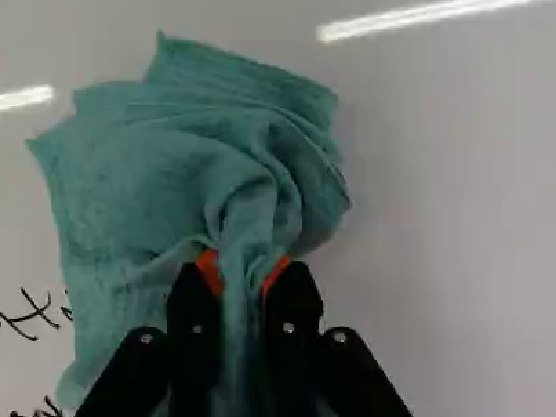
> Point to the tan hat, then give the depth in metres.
This photo doesn't show any tan hat.
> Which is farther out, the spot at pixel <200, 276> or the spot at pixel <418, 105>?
From the camera's viewpoint, the farther of the spot at pixel <200, 276> and the spot at pixel <418, 105> is the spot at pixel <418, 105>.
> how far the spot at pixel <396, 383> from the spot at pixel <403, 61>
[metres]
Taking depth into account, the spot at pixel <396, 383> and the spot at pixel <403, 61> are 0.201 m apart.
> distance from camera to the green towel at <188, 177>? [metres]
From the viewpoint of this photo, the green towel at <188, 177> is 0.147 m away.
